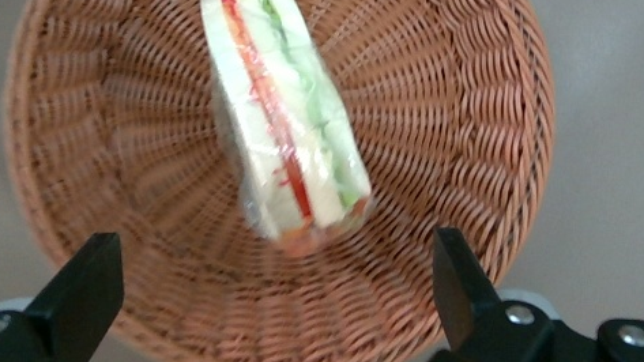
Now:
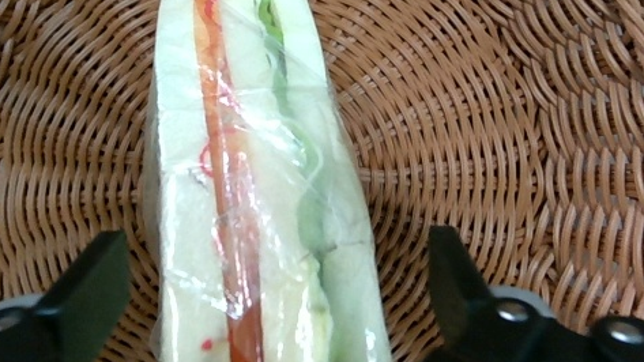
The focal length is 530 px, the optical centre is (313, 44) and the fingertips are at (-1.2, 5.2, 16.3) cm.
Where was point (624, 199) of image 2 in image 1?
[502, 79]
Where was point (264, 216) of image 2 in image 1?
[290, 114]
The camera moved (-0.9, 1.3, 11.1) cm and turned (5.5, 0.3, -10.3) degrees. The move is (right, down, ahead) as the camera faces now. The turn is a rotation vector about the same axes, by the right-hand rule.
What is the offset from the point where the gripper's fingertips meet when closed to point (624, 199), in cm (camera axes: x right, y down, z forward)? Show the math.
Same point in image 1: (502, 79)
Lens distortion: small
With the camera's turn undone = (502, 79) rotated by (-5.5, -0.3, 10.3) degrees = (488, 164)
Parallax in x = 488 - 624 = -136 px
Pixels from centre = 488 - 313 = 175 px
Depth = (focal length * move right - pixels from centre * move ahead) / parallax = (530 * (-0.9) - 175 * 11.1) / (-136) = (-477 - 1942.5) / (-136) = -2419.5 / (-136) = 17.8 cm
Right of the camera ~ 10.6 cm
Down from the camera ~ 5.3 cm
Offset = (right, down, depth) - fingertips = (10.6, 5.3, 17.8) - (-1.2, 5.2, 16.3) = (11.8, 0.1, 1.5) cm
Would closing now pinch that exact spot? no
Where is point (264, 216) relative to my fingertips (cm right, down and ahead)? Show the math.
Same point in image 1: (290, 114)
Lens distortion: small
With the camera's turn undone = (290, 114) rotated by (-5.5, -0.3, 10.3) degrees = (270, 161)
Parallax in y = 161 - 216 = -55 px
Pixels from centre = 161 - 44 = 117 px
Depth = (focal length * move down - pixels from centre * move ahead) / parallax = (530 * 1.3 - 117 * 11.1) / (-55) = (689 - 1298.7) / (-55) = -609.7 / (-55) = 11.1 cm
Right of the camera = (x - centre x) * depth / focal length = (264 - 313) * 11.1 / 530 = -1.0 cm
Down from the camera = (y - centre y) * depth / focal length = (216 - 44) * 11.1 / 530 = 3.6 cm
Offset = (right, down, depth) - fingertips = (-1.0, 3.6, 11.1) - (-1.2, 5.2, 16.3) = (0.2, -1.6, -5.2) cm
Would closing now pinch that exact spot? no
